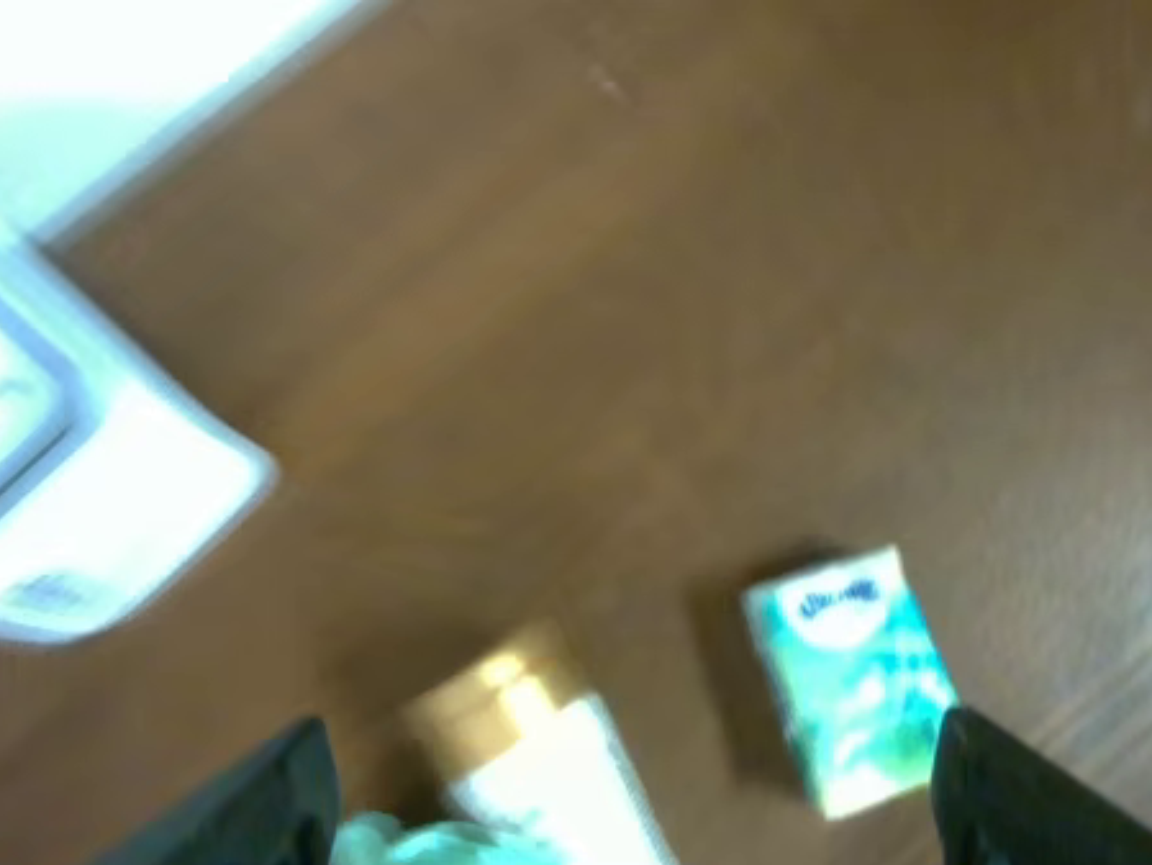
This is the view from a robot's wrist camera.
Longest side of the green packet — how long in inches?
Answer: 3 inches
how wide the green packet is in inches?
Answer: 2 inches
